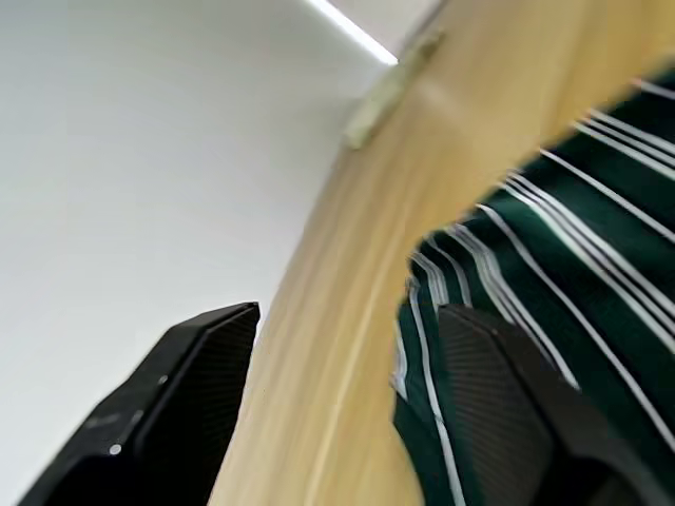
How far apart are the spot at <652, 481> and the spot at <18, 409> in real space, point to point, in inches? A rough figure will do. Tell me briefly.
Roughly 25 inches in a straight line.

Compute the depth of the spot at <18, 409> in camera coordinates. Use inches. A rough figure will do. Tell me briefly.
Approximately 17 inches.

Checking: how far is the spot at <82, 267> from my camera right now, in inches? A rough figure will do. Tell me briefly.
About 19 inches.

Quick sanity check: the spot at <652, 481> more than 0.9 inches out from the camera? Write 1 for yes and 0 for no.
1

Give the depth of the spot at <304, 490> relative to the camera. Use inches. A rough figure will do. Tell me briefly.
Roughly 10 inches from the viewpoint.

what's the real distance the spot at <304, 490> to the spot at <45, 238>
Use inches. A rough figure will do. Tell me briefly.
Best guess: 21 inches.

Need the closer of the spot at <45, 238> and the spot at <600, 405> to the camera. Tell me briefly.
The spot at <600, 405> is nearer.

